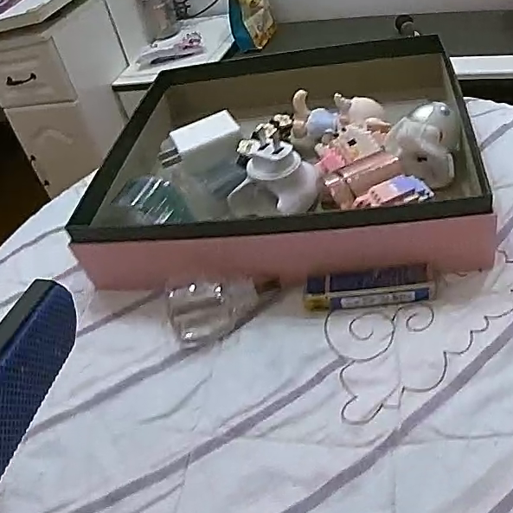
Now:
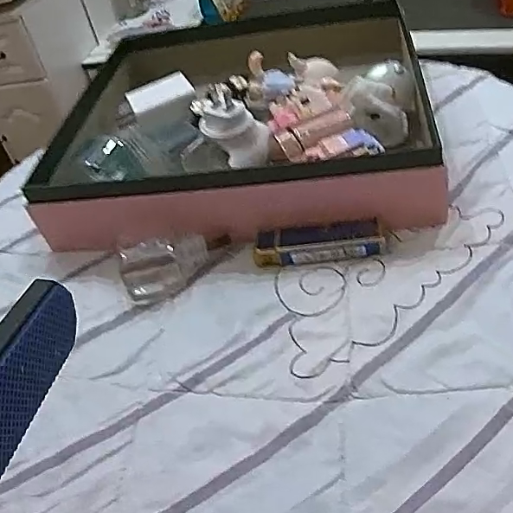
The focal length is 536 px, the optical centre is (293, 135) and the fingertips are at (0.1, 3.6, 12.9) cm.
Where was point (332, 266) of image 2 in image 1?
[381, 311]
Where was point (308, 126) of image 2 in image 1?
[356, 170]
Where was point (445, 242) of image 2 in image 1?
[491, 287]
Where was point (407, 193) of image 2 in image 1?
[456, 239]
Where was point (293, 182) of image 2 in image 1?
[344, 229]
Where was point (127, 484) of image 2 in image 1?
out of view
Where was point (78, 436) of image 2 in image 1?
[127, 479]
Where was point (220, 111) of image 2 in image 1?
[267, 153]
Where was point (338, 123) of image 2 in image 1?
[387, 166]
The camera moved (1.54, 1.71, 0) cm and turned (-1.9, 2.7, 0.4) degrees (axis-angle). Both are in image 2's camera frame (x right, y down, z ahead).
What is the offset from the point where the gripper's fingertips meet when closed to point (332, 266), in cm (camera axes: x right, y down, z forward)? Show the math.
Same point in image 1: (381, 311)
Lens distortion: too large to triangulate
Depth ≈ 30.9 cm
Right of the camera ≈ 2.3 cm
Down from the camera ≈ 7.7 cm
From the fingertips = (right, down, depth) − fingertips = (2.3, 7.7, 30.9) − (0.1, 3.6, 12.9) = (2.2, 4.1, 18.0) cm
Between the fingers? no
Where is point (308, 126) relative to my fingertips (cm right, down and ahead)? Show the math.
Same point in image 1: (356, 170)
Lens distortion: small
Without the rotation = (356, 170) rotated by (1.9, -2.7, -0.4) degrees = (331, 152)
Disparity in y = 152 − 126 = 26 px
Pixels from centre = 152 − 135 = 17 px
Depth = (focal length × move down − pixels from centre × move ahead) / disparity = (536 × 1.71 − 17 × 0) / 26 = (916.56 − 0) / 26 = 916.56 / 26 = 35.3 cm
Right of the camera = (x − centre x) × depth / focal length = (308 − 293) × 35.3 / 536 = 1.0 cm
Down from the camera = (y − centre y) × depth / focal length = (126 − 135) × 35.3 / 536 = -0.6 cm
From the fingertips = (right, down, depth) − fingertips = (1.0, -0.6, 35.3) − (0.1, 3.6, 12.9) = (0.9, -4.2, 22.4) cm
Between the fingers? no
